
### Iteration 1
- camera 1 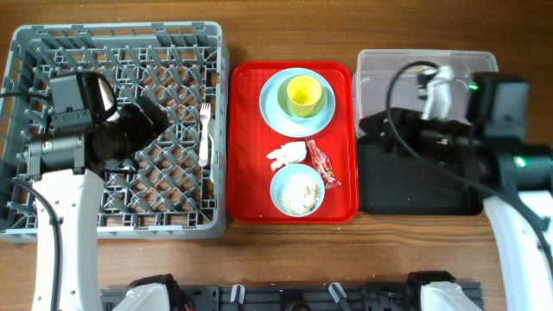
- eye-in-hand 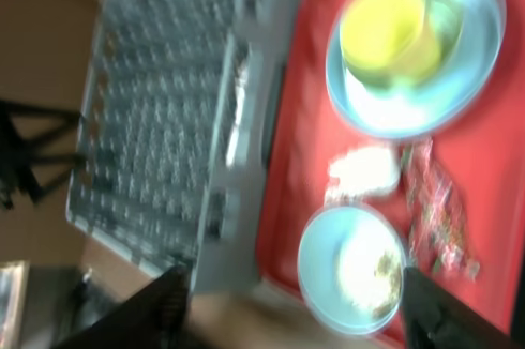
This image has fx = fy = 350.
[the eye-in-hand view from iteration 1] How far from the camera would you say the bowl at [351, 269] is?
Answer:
Depth: 36.8 cm.

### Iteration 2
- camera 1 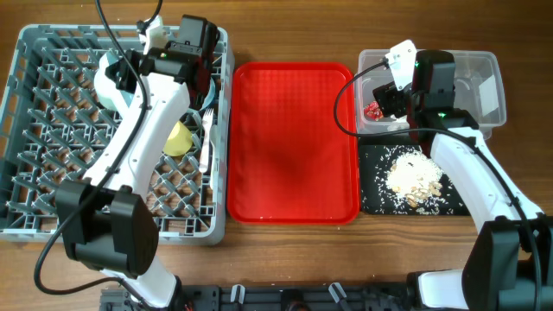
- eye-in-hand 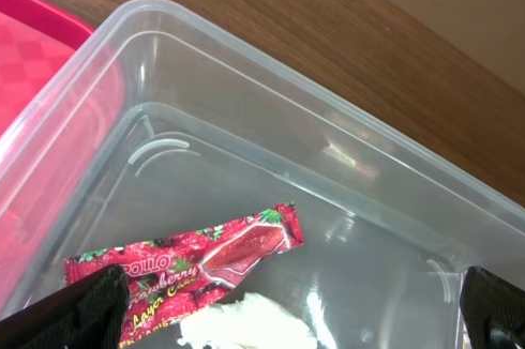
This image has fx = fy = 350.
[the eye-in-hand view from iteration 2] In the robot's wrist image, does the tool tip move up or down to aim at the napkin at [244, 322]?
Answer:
It's down.
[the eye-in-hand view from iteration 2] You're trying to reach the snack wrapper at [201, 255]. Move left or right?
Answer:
Left!
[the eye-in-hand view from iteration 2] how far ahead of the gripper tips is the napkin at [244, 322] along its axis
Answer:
Roughly 6.4 cm ahead of the tips.
